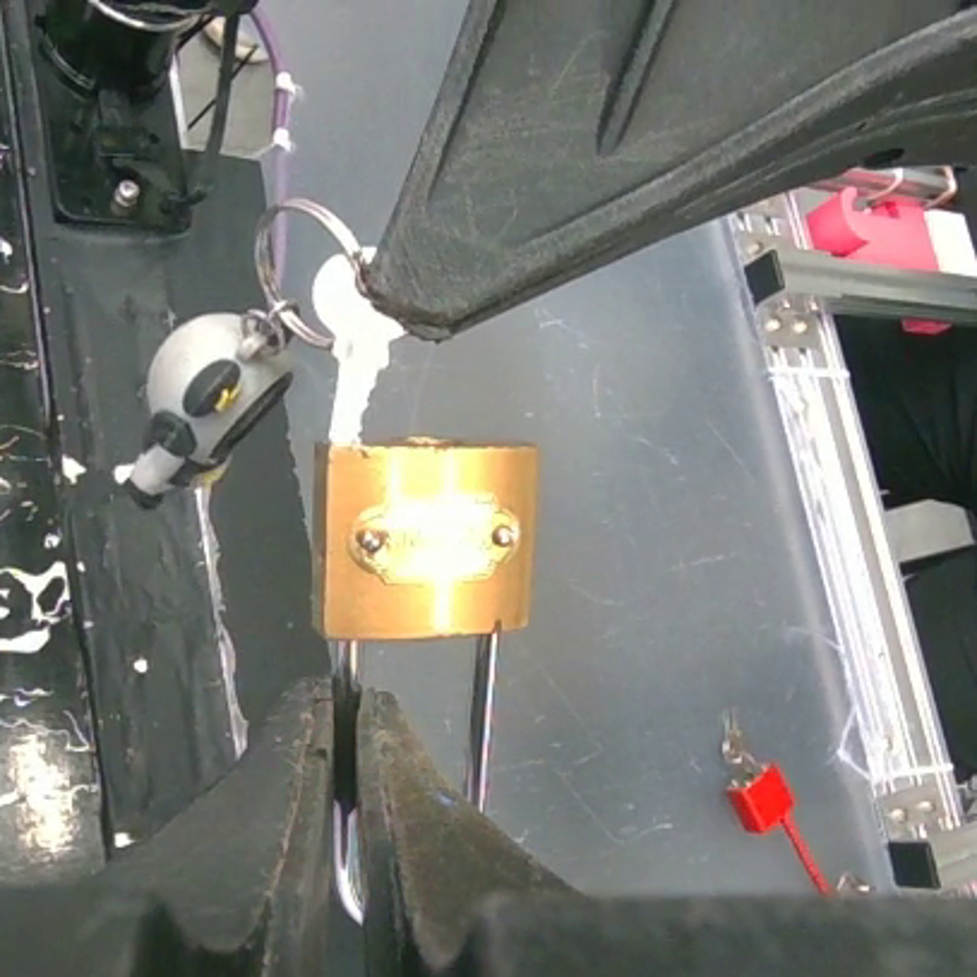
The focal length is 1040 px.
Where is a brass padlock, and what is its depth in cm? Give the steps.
Pixel: (430, 502)
Opposite edges: (315, 540), (534, 540)
Size in pixels = 534 − 315 = 219 px
Real size ≈ 2.9 cm
Distance from the camera = focal length × real size / size in pixels = 1040 × 2.9 / 219 = 13.8 cm
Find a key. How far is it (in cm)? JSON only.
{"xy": [366, 330], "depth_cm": 14.4}
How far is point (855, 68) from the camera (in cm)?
12.7
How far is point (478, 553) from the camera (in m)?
0.14
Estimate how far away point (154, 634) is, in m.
0.48
